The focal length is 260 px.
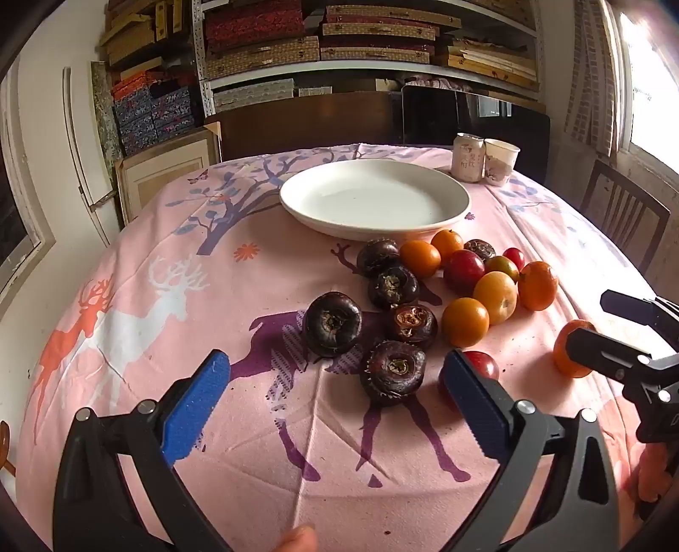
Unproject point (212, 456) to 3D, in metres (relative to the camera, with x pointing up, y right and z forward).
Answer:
(-0.112, -0.078, 0.124)

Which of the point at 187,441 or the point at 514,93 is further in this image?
the point at 514,93

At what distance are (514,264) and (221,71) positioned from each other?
1.338 meters

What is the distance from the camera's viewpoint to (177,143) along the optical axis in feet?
3.191

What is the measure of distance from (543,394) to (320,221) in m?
0.254

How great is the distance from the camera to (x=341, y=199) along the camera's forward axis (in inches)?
14.45

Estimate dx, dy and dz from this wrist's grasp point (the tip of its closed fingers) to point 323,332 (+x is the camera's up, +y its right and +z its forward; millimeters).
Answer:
(-1, -8, 45)

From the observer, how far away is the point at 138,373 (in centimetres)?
16.6

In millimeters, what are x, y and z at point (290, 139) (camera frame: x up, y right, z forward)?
(664, -211, 1094)

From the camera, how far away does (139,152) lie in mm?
960

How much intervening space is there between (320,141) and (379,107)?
33.2cm

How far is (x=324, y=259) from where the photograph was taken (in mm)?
271

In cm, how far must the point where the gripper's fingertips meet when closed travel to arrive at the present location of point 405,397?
5.6

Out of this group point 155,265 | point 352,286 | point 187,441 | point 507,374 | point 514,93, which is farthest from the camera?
point 514,93

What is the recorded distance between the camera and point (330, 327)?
0.178 m

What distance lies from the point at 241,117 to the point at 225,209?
3.069ft

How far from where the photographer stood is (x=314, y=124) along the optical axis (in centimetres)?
106.6

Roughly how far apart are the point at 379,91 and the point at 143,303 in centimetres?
128.4

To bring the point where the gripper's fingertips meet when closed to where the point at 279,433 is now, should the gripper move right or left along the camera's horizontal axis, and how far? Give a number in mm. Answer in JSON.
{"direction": "left", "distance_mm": 35}

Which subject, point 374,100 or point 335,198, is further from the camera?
point 374,100

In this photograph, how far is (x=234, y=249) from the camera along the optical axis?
0.298 m

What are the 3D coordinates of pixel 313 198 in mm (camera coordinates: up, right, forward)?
(118, -32, 367)

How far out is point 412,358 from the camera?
15.8 cm

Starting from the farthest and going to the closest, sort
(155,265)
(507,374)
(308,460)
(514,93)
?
(514,93)
(155,265)
(507,374)
(308,460)

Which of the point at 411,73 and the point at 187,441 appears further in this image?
the point at 411,73

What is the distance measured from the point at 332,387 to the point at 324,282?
0.106 m

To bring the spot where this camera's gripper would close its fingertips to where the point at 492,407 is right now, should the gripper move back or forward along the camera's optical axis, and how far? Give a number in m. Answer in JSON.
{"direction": "back", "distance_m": 0.065}
